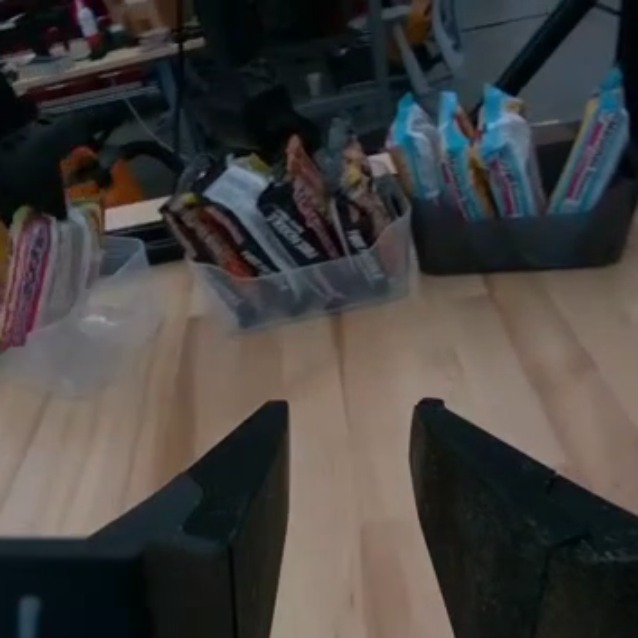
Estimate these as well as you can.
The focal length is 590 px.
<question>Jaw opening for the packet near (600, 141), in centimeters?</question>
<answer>approximately 3.8 centimetres</answer>
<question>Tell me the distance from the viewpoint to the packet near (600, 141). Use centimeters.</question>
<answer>approximately 46.2 centimetres</answer>
